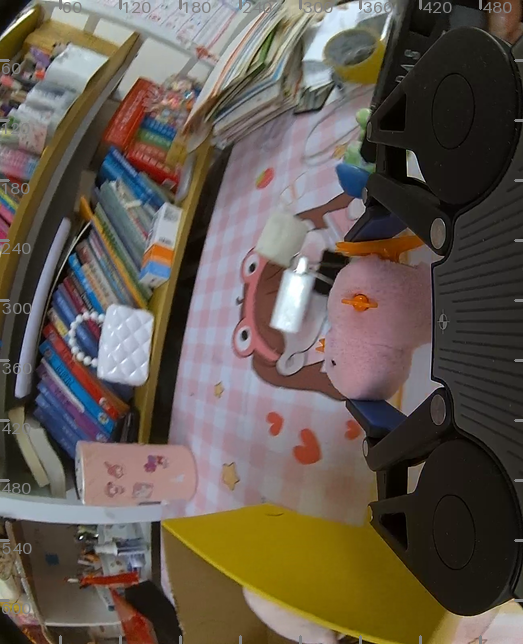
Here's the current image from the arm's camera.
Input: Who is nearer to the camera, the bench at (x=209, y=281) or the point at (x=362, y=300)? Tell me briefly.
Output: Should be the point at (x=362, y=300).
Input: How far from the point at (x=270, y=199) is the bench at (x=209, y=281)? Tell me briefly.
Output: Best guess: 153mm.
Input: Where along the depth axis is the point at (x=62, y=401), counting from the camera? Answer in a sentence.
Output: That's 401mm.
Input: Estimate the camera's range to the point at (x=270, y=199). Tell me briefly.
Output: Close to 381mm.
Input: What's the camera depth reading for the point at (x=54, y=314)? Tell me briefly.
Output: 400mm from the camera.
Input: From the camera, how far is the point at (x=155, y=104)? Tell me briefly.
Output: 460mm.
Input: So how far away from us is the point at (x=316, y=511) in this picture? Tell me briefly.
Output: About 223mm.
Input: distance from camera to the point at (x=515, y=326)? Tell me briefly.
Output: About 39mm.
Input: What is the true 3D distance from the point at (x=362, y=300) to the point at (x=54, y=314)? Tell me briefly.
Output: Roughly 494mm in a straight line.
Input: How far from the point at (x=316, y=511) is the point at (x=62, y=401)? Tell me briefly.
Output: Roughly 435mm.
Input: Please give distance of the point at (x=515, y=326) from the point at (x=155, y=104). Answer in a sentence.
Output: They're about 674mm apart.
